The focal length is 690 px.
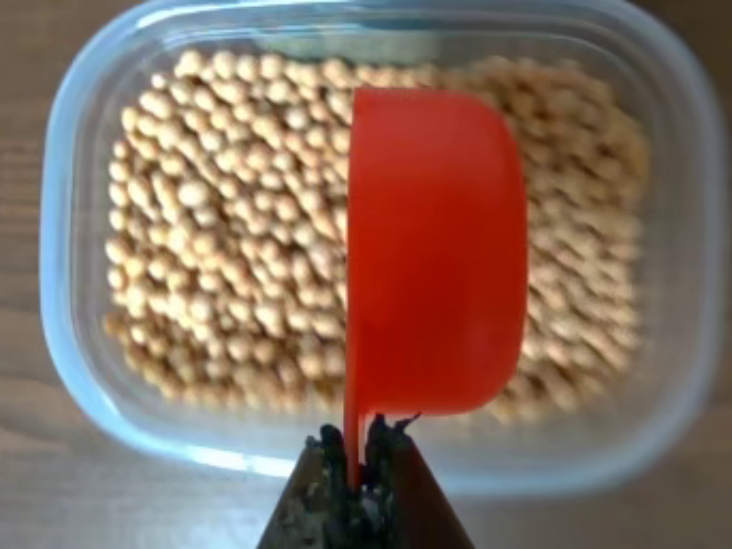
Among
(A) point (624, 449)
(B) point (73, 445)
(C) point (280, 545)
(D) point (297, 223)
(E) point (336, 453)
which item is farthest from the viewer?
(B) point (73, 445)

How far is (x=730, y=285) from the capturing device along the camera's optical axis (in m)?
0.22

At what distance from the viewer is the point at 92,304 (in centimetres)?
17.6

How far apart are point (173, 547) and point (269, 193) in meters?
0.14

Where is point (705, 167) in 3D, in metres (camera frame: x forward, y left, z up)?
(0.154, -0.074, 0.024)

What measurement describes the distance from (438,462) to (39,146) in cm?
18.1

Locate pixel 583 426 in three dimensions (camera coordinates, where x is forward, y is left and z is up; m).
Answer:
(0.170, -0.052, -0.036)

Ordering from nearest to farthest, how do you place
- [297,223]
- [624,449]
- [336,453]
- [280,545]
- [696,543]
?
[280,545], [336,453], [624,449], [297,223], [696,543]

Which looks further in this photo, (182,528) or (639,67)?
(182,528)

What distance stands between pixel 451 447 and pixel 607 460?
36 millimetres

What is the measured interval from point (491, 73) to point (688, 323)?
77 millimetres

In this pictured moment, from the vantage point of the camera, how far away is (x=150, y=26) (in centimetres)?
16.4

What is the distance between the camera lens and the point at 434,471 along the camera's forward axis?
6.63 inches

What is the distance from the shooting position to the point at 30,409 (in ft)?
0.82

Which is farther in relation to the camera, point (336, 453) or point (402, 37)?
point (402, 37)

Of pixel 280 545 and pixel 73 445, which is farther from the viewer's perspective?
pixel 73 445

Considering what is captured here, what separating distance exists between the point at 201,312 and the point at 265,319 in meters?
0.02

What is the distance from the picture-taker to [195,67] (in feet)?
0.58

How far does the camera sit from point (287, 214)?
0.18m

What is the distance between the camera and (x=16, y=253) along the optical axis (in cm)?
24.8

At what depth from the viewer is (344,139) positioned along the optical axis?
18.1 cm

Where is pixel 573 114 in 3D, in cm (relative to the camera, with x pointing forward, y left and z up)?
(17.6, -5.2, 4.1)
